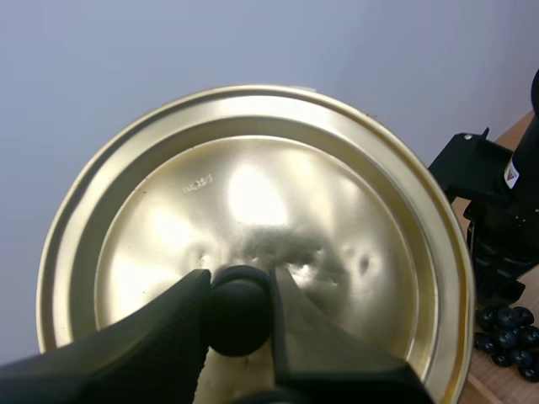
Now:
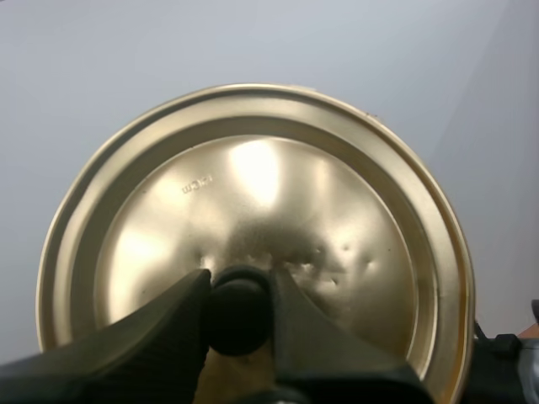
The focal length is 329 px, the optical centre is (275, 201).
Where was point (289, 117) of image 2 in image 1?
moved
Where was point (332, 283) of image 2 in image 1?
moved
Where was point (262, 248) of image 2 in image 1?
moved
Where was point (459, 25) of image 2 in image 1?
out of view
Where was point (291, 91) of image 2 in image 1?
moved
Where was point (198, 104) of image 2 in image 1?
moved
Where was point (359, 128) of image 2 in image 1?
moved
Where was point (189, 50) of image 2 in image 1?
out of view
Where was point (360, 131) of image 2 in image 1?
moved
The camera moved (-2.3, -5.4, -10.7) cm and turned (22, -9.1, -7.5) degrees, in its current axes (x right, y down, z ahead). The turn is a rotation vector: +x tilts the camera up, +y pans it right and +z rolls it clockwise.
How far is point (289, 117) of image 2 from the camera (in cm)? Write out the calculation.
Same point in image 1: it moved, so can't triangulate
Depth by eye ≈ 13.1 cm
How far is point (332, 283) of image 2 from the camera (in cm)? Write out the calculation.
Same point in image 1: it moved, so can't triangulate
Depth by eye ≈ 13.7 cm
